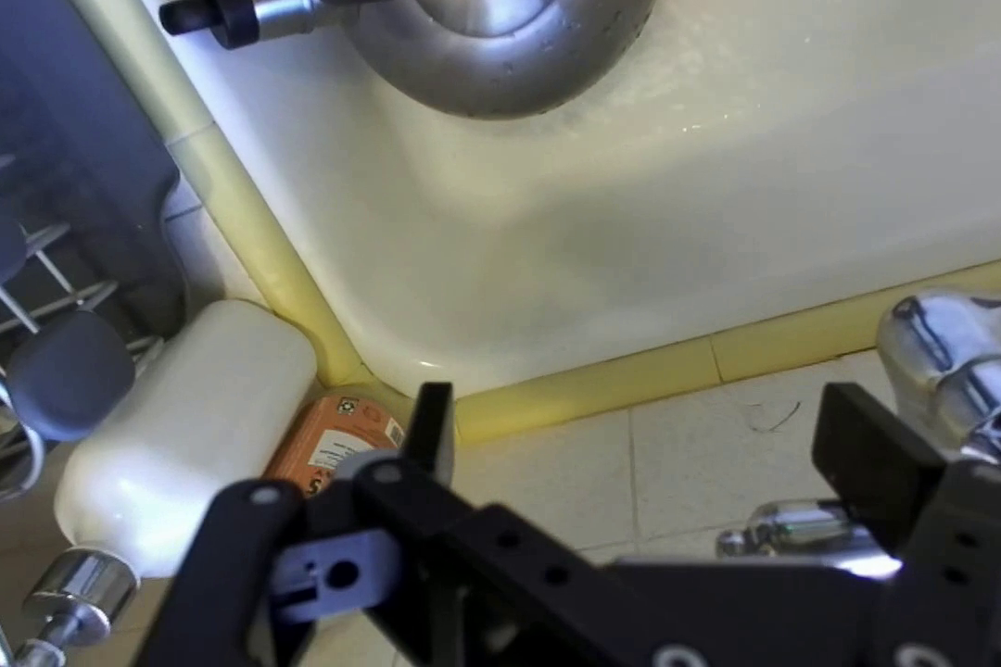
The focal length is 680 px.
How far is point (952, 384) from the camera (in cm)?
17.3
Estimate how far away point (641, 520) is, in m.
0.31
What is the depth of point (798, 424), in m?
0.32
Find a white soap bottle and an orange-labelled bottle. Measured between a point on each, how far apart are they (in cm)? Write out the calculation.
White soap bottle: at (185, 425), depth ≈ 28.3 cm
Orange-labelled bottle: at (337, 440), depth ≈ 34.1 cm
Difference in the image plane ≈ 5.1 cm
Depth difference = 34.1 - 28.3 = 5.8 cm
Total distance = sqrt(difference in the image plane^2 + depth difference^2) = sqrt(5.1^2 + 5.8^2) = 7.7 cm
